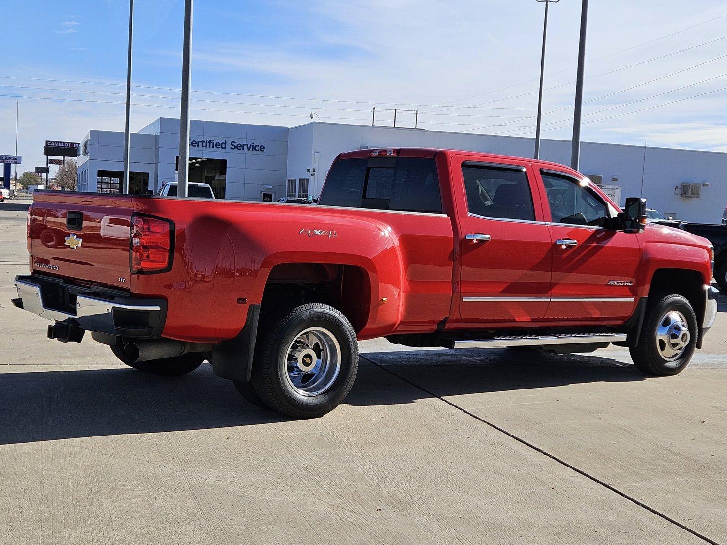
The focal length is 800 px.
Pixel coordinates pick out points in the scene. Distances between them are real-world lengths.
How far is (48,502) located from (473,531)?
7.06ft

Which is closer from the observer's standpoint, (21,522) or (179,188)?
(21,522)

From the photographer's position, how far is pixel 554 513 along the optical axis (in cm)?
425

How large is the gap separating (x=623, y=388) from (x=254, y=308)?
153 inches

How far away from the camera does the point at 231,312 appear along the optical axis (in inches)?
210

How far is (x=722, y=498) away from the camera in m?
4.61

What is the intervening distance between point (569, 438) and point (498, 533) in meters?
1.90

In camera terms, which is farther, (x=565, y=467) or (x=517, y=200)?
(x=517, y=200)

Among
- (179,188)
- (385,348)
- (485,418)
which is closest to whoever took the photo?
(485,418)

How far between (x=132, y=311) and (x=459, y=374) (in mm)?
3664

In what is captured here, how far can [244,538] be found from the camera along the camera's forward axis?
3.75 meters

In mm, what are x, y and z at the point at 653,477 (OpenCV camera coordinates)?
(1790, 1267, 4916)

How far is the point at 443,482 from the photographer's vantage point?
465 cm

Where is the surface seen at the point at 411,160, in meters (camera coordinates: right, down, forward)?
(0.42, -0.98, 6.94)

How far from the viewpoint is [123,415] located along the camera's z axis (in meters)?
5.69

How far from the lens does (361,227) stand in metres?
5.84

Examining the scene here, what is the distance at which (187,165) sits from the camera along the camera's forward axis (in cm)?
1654

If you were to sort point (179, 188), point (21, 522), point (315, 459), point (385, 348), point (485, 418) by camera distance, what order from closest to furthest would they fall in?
point (21, 522) → point (315, 459) → point (485, 418) → point (385, 348) → point (179, 188)

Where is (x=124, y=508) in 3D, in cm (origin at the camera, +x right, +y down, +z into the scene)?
(-121, 119, 401)

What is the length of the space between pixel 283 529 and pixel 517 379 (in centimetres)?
419

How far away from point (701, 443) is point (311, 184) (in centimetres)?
4708

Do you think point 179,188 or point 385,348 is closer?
point 385,348

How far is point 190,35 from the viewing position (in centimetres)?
1522
